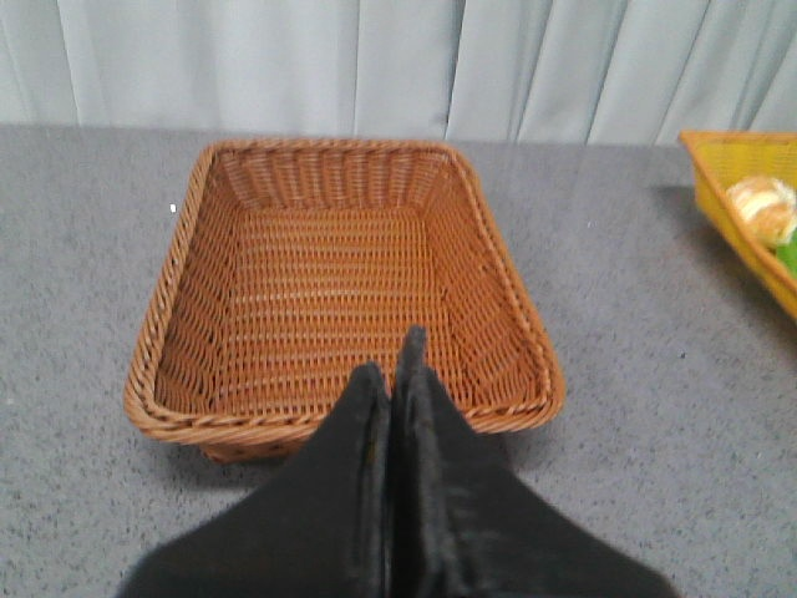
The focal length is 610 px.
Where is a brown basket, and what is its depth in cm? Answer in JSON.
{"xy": [314, 248], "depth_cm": 53.9}
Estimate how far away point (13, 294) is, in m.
0.476
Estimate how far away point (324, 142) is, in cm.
58.2
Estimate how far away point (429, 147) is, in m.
0.585
